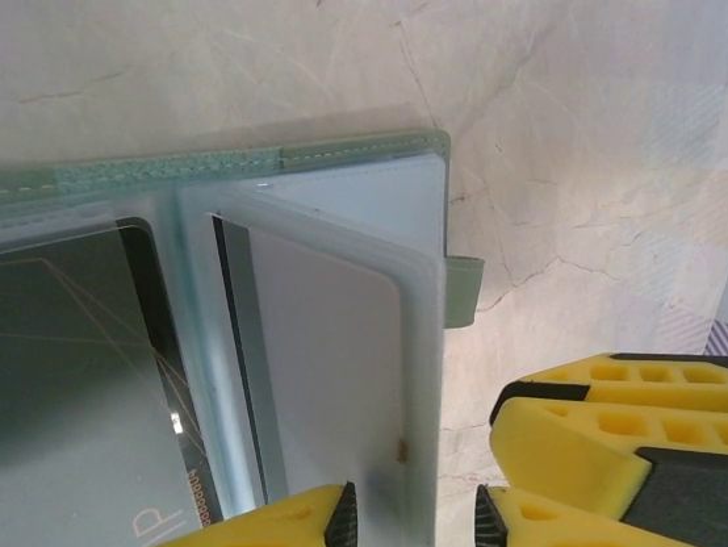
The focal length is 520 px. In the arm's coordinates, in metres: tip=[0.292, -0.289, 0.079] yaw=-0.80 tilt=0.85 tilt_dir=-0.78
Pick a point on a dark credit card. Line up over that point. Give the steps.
Dark credit card: pixel (79, 395)
Going straight down, the gripper lands at: (304, 437)
Gap right in the image ≈ -0.034 m
Gap up in the image ≈ 0.019 m
Image right, in the arm's axes = (cos(yaw), sin(yaw)) = (cos(-0.80), sin(-0.80)) = (0.697, -0.717)
Image up, in the arm's axes = (-sin(yaw), cos(yaw)) = (0.717, 0.697)
Move = gap right * image right + gap up * image up = -0.034 * (0.697, -0.717) + 0.019 * (0.717, 0.697) = (-0.010, 0.038) m
New position = tip + move = (0.292, -0.289) + (-0.010, 0.038) = (0.282, -0.251) m
Distance to move = sqrt((-0.010)^2 + 0.038^2) = 0.039 m
Lined up to begin with (within 0.02 m)? 0.039 >= 0.02, so no
